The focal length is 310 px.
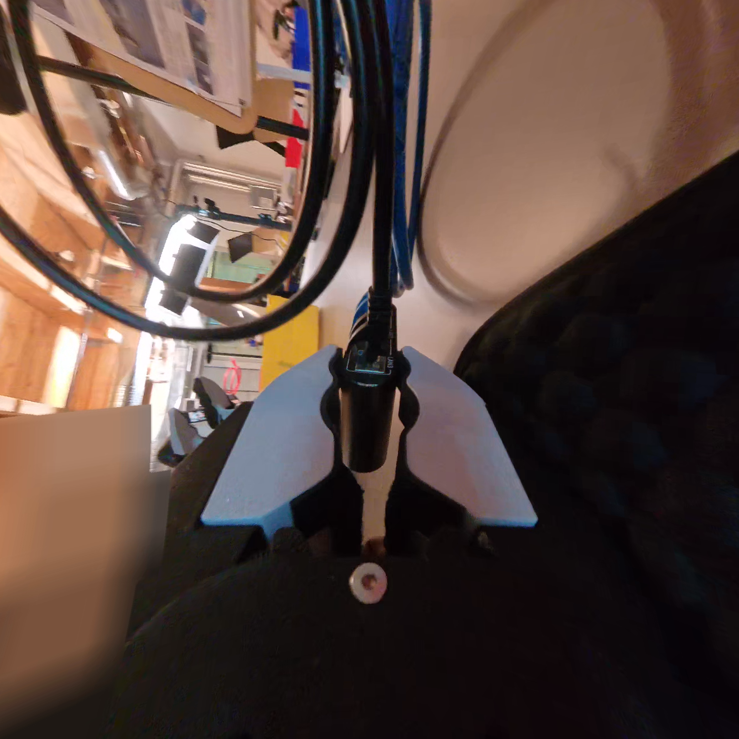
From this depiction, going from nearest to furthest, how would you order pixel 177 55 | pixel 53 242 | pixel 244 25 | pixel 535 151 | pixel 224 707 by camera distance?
pixel 224 707, pixel 535 151, pixel 244 25, pixel 177 55, pixel 53 242

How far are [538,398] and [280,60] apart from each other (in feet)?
8.422

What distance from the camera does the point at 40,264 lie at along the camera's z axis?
0.094 meters

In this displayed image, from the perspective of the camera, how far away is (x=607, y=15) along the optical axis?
98mm

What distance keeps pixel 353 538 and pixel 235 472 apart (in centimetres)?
17.2

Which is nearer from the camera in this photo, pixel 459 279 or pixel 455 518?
pixel 455 518

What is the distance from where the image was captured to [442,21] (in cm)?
20.7

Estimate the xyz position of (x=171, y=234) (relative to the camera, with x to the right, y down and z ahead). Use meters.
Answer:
(-0.536, -0.365, 0.841)

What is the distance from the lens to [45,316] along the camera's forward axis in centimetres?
374.2

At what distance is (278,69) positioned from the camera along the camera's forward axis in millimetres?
473

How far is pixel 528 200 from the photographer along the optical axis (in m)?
0.124

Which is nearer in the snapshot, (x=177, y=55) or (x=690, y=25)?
(x=690, y=25)

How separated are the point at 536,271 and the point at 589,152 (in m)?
0.038

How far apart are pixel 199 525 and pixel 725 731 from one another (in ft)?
0.313

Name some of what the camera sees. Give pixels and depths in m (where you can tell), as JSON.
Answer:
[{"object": "black switch", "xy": [366, 423], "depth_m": 0.125}, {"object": "black cord", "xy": [382, 224]}, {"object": "yellow bin", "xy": [291, 340], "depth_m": 0.597}]

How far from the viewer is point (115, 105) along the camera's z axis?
11.016ft

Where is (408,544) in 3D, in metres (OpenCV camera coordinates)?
(0.023, 0.103, 0.183)

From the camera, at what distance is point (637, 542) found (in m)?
0.063
